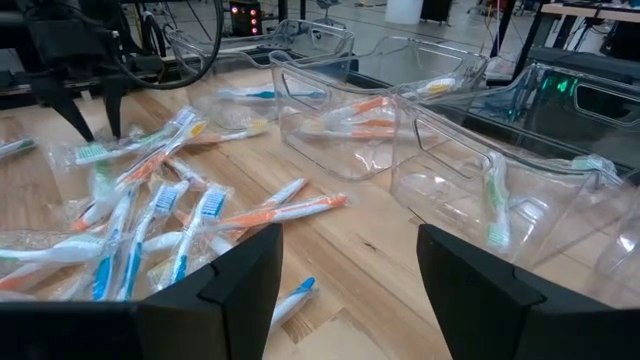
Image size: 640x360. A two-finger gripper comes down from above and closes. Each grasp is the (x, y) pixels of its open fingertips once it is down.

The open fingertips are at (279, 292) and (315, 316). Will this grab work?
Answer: Yes

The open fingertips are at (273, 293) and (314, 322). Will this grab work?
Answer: Yes

